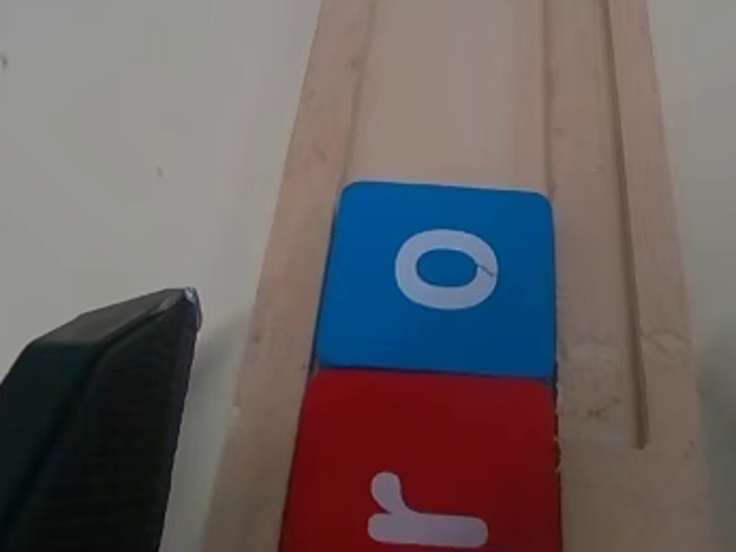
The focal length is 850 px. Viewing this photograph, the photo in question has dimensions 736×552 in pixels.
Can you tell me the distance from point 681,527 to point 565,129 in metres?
0.07

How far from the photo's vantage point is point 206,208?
0.14 metres

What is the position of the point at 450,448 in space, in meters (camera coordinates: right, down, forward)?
(0.010, 0.020, 0.097)

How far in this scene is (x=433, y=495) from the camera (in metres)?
0.09

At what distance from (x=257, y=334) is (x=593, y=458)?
4.7 centimetres

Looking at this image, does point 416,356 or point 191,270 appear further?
point 191,270

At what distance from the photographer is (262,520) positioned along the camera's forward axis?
0.324ft

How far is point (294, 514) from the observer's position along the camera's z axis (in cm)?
9.3

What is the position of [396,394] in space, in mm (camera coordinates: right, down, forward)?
(4, 14, 101)

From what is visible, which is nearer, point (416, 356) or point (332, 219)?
point (416, 356)

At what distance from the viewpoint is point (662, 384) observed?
10.7 cm

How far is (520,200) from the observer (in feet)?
0.38

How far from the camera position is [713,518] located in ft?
0.34

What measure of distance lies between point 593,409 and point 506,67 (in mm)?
67

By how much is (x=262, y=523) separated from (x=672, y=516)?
0.05 metres

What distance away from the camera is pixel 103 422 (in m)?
0.07

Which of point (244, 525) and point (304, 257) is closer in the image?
point (244, 525)

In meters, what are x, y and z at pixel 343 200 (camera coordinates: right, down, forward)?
(-0.003, -0.011, 0.117)

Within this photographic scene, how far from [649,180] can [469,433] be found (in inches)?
2.17

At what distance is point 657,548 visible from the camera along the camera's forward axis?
95mm

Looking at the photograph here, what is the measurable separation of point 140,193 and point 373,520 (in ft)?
0.24
